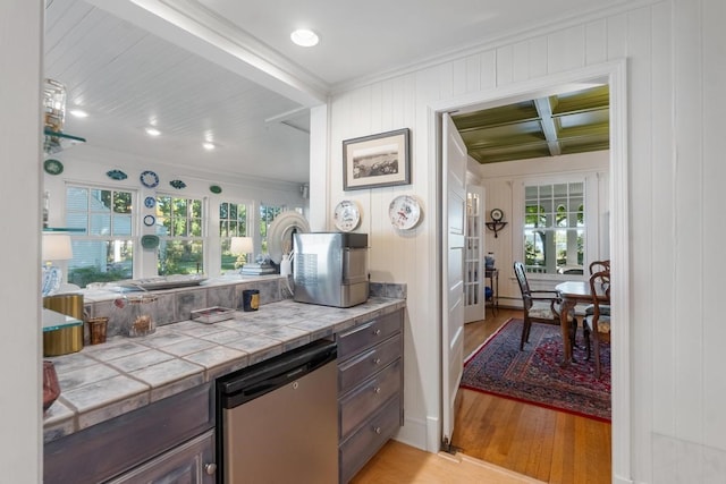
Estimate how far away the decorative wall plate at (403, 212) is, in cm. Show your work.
Endpoints: (405, 194), (405, 231)
Actual size ≈ 23.1 cm
Apparent size = 231 - 194 = 37 px
Focal length ≈ 350 px
Depth = focal length * actual size / apparent size = 350 * 23.1 / 37 = 218.5 cm
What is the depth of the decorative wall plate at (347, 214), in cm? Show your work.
Endpoints: (347, 199), (347, 232)
Actual size ≈ 22.6 cm
Apparent size = 232 - 199 = 33 px
Depth = focal length * actual size / apparent size = 350 * 22.6 / 33 = 239.7 cm
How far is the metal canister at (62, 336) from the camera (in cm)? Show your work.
Endpoints: (63, 293), (63, 355)
Actual size ≈ 21.4 cm
Apparent size = 355 - 293 = 62 px
Depth = focal length * actual size / apparent size = 350 * 21.4 / 62 = 120.8 cm
